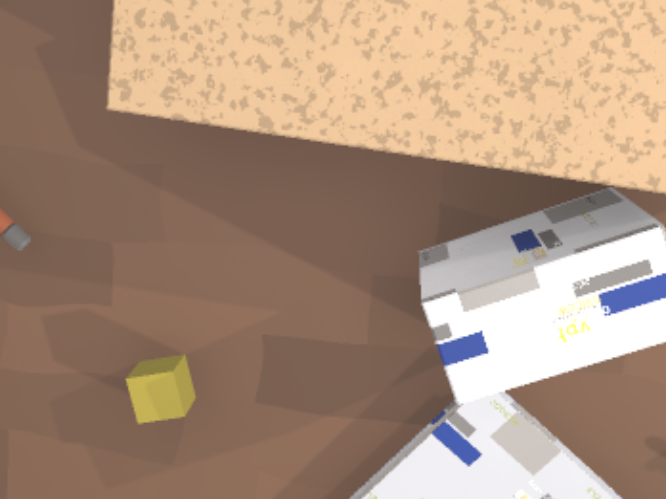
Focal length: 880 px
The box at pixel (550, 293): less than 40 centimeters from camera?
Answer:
yes
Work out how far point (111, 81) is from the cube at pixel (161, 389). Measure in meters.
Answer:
0.128 meters
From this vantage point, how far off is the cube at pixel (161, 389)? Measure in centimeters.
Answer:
34.1 centimeters
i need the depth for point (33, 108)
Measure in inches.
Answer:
13.3 inches
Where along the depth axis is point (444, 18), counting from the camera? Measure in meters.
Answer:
0.255 meters
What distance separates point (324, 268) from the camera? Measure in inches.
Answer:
13.6 inches
